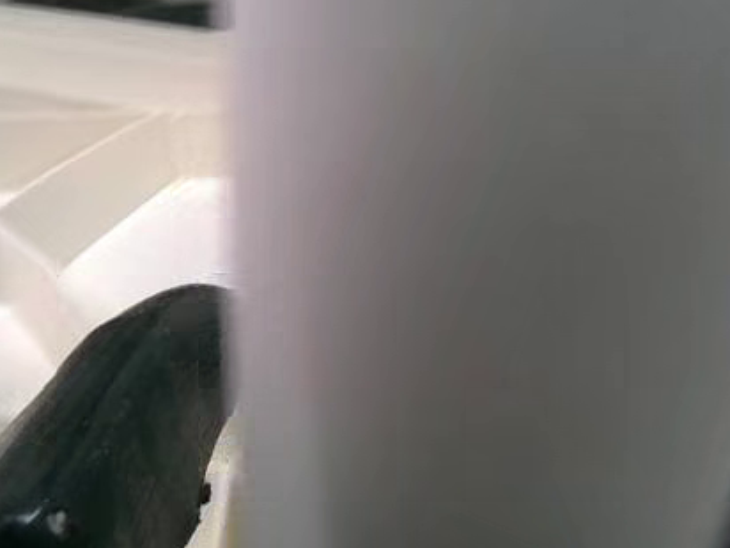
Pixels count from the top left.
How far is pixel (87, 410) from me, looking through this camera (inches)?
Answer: ~2.6 in.
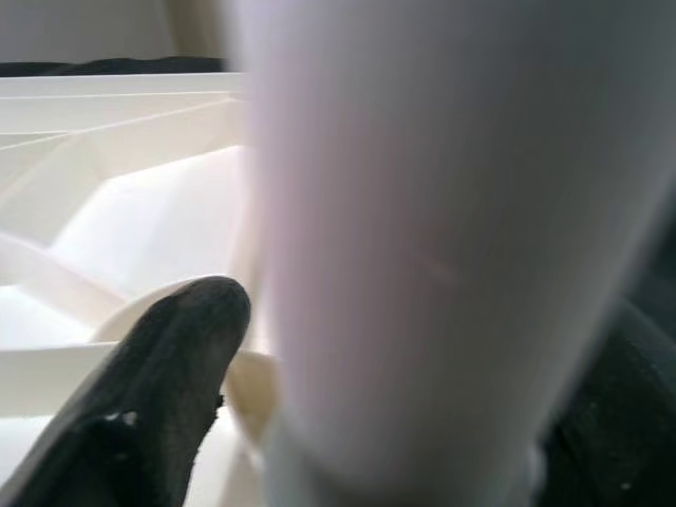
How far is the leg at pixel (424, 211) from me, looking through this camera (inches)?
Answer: ~2.4 in.
